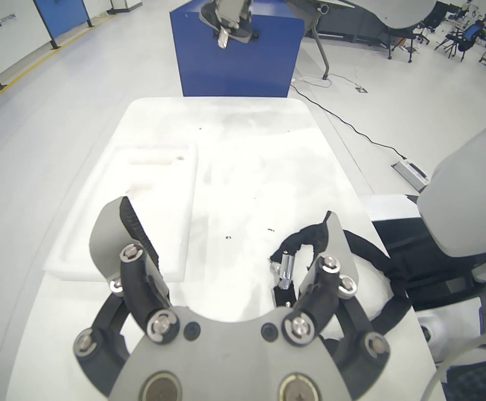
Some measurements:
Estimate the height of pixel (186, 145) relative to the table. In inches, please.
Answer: 1.5
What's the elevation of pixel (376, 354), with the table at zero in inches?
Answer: 8.9
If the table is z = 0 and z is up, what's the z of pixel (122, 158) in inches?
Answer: 1.1
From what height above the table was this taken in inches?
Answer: 11.9
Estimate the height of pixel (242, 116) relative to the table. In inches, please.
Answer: 0.0
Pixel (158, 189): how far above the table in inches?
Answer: 1.0
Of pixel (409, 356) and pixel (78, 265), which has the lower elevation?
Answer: pixel (409, 356)
